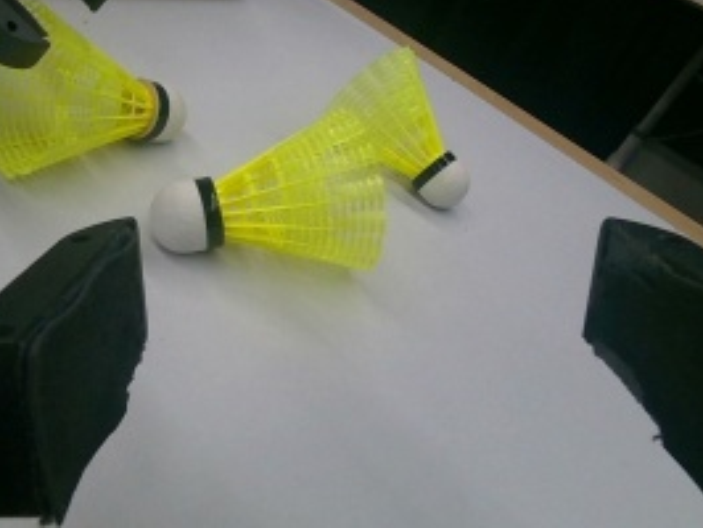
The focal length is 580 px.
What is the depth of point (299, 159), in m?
0.21
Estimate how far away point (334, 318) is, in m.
0.22
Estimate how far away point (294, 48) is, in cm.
40.9
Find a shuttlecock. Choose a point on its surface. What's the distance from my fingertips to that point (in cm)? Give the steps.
Where the fingertips would meet: pixel (363, 255), depth ≈ 11.2 cm
Shuttlecock: pixel (72, 104), depth ≈ 22.2 cm
Ahead = object depth - fingertip depth = 22.2 - 11.2 = 11.0 cm
Right of the fingertips ≈ -10.4 cm
Down from the fingertips ≈ -5.0 cm
Total distance = √(ahead² + right² + down²) = √(11.0² + (-10.4)² + (-5.0)²) = 15.9 cm
